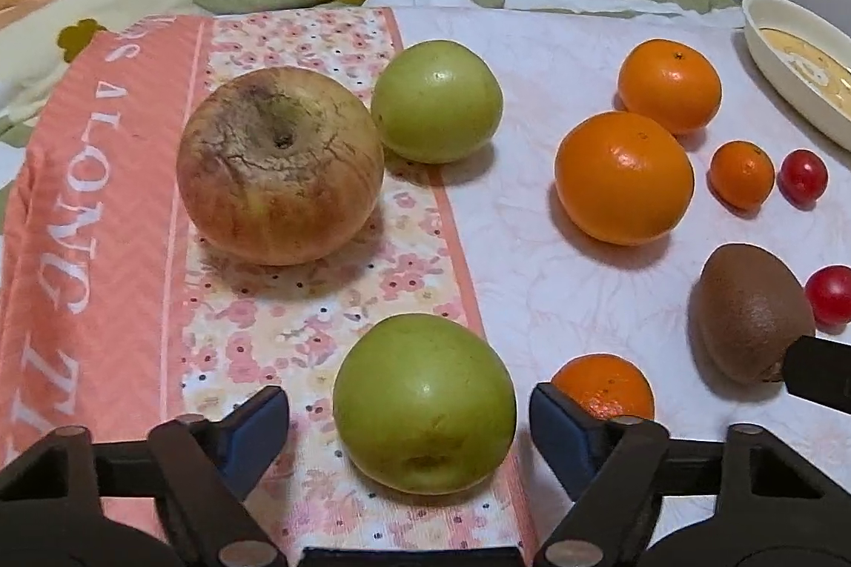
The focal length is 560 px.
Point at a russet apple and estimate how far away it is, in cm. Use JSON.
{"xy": [280, 166], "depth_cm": 16.5}
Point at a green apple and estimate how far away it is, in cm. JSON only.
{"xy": [425, 403], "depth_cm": 13.6}
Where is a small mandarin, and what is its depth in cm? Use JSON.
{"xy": [606, 388], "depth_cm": 16.0}
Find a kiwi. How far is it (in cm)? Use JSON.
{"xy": [749, 310], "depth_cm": 17.6}
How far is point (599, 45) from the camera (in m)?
0.32
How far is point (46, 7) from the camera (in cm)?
54.0
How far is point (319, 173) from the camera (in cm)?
16.8
